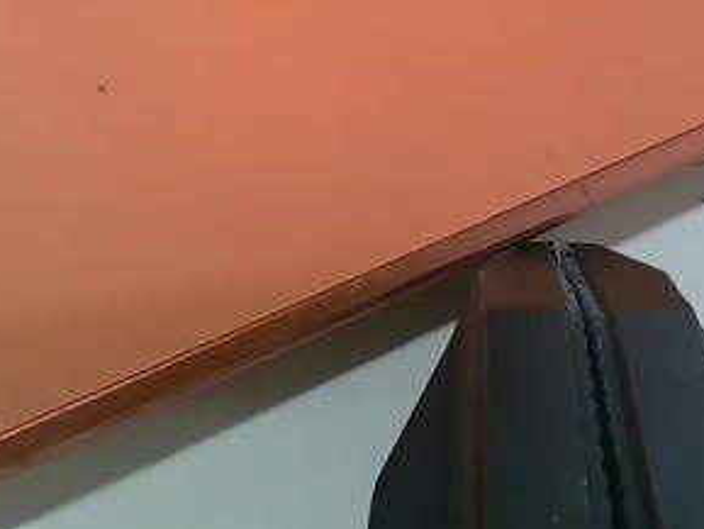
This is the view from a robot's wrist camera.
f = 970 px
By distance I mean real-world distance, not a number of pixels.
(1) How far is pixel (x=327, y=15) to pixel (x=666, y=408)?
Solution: 2.0 inches.
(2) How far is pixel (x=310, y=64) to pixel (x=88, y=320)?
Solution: 1.2 inches.
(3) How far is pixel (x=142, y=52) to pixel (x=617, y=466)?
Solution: 2.2 inches.
